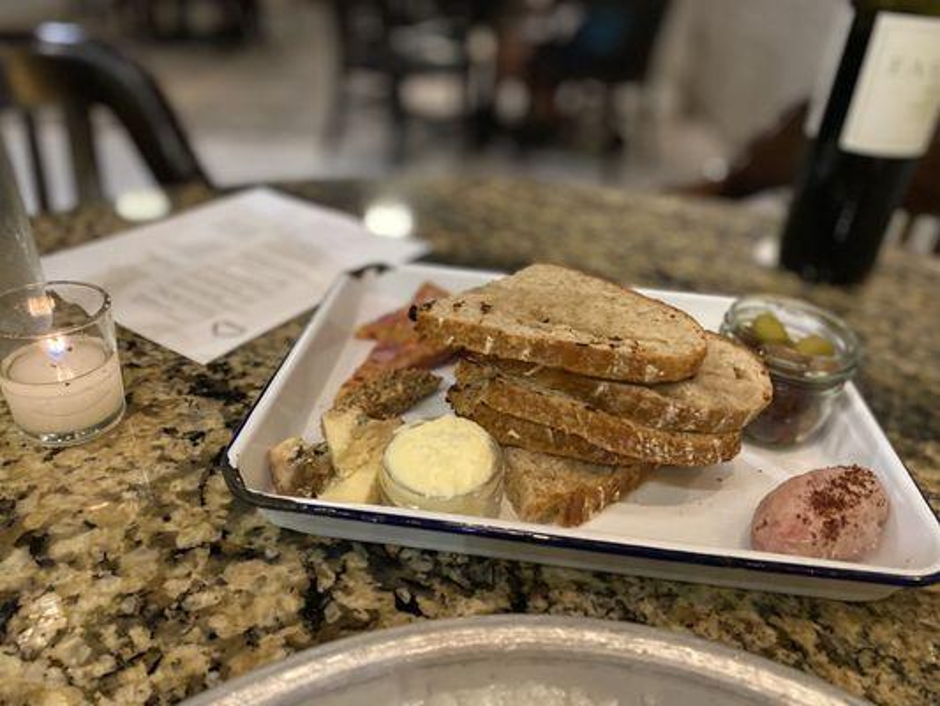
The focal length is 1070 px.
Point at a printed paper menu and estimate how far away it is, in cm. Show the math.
Pixel: (226, 267)
Opposite edges: (46, 277), (420, 242)
Size in the image = sqrt((420 - 46)**2 + (277 - 242)**2) = 376 px
Real size ~ 21.7 cm
Depth = focal length * real size / size in the image = 1070 * 21.7 / 376 = 61.8 cm
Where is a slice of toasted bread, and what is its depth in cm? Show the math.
Pixel: (662, 403)
Opposite edges: (461, 378), (771, 392)
Size in the image = sqrt((771 - 461)**2 + (392 - 378)**2) = 310 px
Real size ~ 13.1 cm
Depth = focal length * real size / size in the image = 1070 * 13.1 / 310 = 45.2 cm
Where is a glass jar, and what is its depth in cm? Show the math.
Pixel: (792, 368)
Opposite edges: (782, 297), (806, 438)
Size in the image = sqrt((806 - 782)**2 + (438 - 297)**2) = 143 px
Real size ~ 6.5 cm
Depth = focal length * real size / size in the image = 1070 * 6.5 / 143 = 48.6 cm
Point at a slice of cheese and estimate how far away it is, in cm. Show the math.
Pixel: (355, 454)
Opposite edges: (351, 502), (358, 410)
Size in the image = sqrt((358 - 351)**2 + (502 - 410)**2) = 92 px
Real size ~ 3.8 cm
Depth = focal length * real size / size in the image = 1070 * 3.8 / 92 = 44.2 cm
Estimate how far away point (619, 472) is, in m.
0.445
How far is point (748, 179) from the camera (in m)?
0.852
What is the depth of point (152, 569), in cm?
40.3
